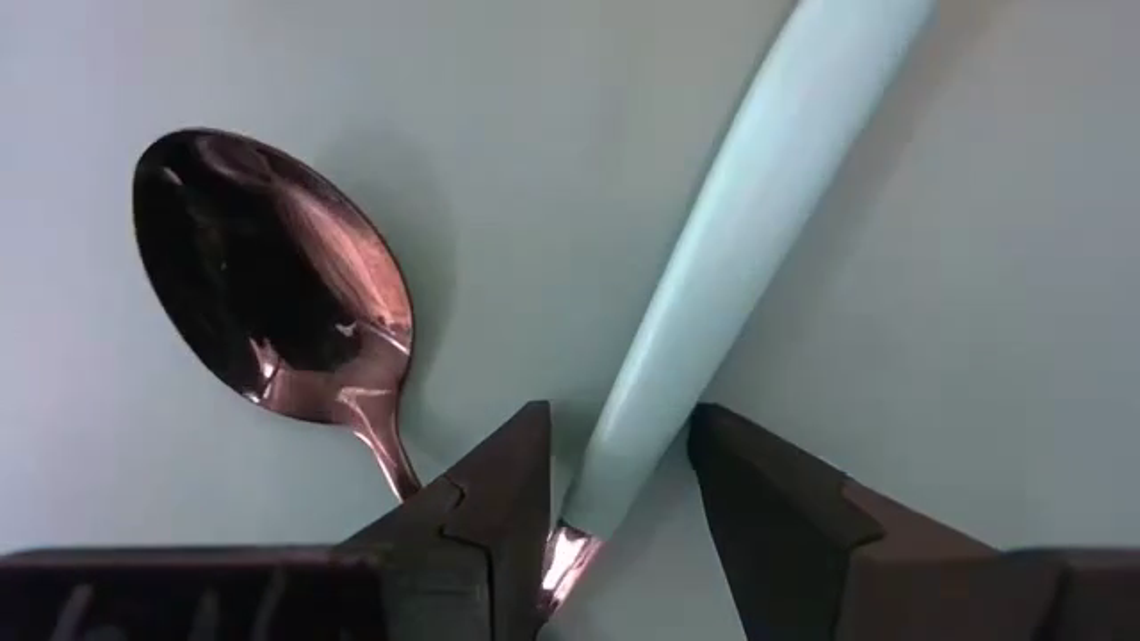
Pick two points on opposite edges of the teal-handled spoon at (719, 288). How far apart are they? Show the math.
Real size ≈ 1.5 cm
Edge pixels: (670, 260), (753, 308)
Size in pixels = √((753 − 670)² + (308 − 260)²) = 96 px
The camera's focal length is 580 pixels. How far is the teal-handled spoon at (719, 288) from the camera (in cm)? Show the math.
Depth = focal length × real size ÷ size in pixels = 580 × 1.5 ÷ 96 = 9.1 cm
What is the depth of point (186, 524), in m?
0.12
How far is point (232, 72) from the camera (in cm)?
10.6
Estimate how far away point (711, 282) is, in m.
0.09
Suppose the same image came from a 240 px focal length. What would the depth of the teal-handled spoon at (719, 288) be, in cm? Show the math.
Depth = focal length × real size ÷ size in pixels = 240 × 1.5 ÷ 96 = 3.8 cm
